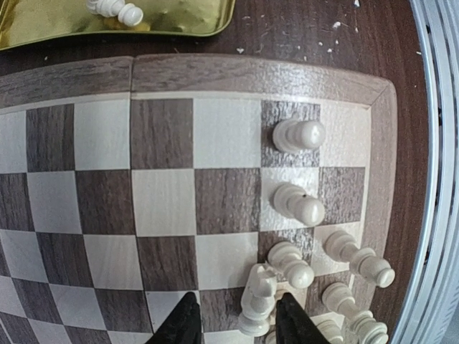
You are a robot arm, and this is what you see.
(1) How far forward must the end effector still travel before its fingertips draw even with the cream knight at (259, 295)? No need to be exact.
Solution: 1 centimetre
